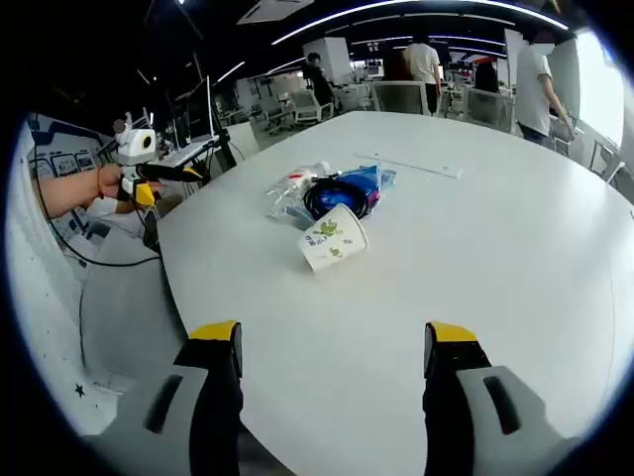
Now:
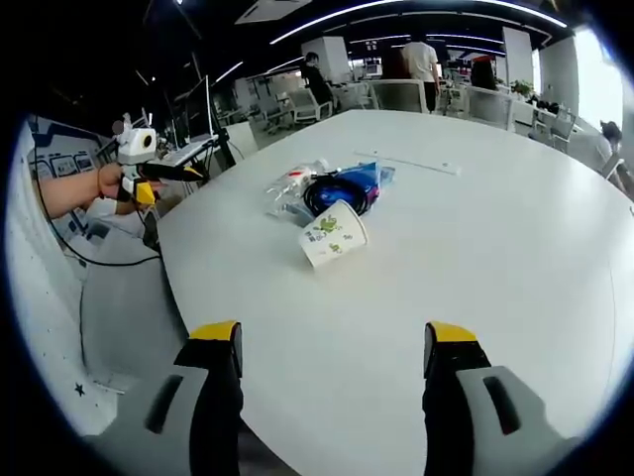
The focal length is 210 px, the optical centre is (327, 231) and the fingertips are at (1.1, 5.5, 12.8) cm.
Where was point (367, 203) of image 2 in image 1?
[367, 207]
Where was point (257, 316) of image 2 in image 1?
[257, 317]
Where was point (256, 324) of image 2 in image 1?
[255, 325]
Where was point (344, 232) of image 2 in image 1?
[344, 236]
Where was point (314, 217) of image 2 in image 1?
[314, 221]
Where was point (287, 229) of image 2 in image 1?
[288, 232]
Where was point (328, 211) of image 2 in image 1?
[328, 215]
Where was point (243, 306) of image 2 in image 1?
[244, 310]
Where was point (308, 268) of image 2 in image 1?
[308, 271]
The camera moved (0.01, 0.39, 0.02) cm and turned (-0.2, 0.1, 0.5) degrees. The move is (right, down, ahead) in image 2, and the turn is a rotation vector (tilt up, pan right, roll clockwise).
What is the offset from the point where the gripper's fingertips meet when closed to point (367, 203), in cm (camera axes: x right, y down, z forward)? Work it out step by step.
Match in image 1: (367, 207)
Lens distortion: small
With the camera's turn undone = (367, 207) rotated by (0.2, -0.1, -0.5) degrees = (366, 206)
Shift in y = 206 - 203 = 3 px, too small to triangulate
Estimated depth ≈ 35.5 cm
Right of the camera = (x - centre x) · depth / focal length = (367 - 327) · 35.5 / 210 = 6.8 cm
Down from the camera = (y - centre y) · depth / focal length = (203 - 231) · 35.5 / 210 = -4.7 cm
From the fingertips = (right, down, depth) - fingertips = (6.8, -4.7, 35.5) - (1.1, 5.5, 12.8) = (5.7, -10.2, 22.7) cm
Would closing now pinch that exact spot? no
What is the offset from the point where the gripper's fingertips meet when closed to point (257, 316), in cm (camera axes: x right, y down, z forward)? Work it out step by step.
Match in image 1: (257, 317)
Lens distortion: small
With the camera's turn undone = (257, 317) rotated by (0.2, -0.1, -0.5) degrees = (257, 317)
Shift in y = 317 - 316 = 1 px, too small to triangulate
Estimated depth ≈ 24.8 cm
Right of the camera ≈ -9.3 cm
Down from the camera ≈ 11.2 cm
From the fingertips = (right, down, depth) - fingertips = (-9.3, 11.2, 24.8) - (1.1, 5.5, 12.8) = (-10.4, 5.7, 12.0) cm
Would closing now pinch that exact spot? no
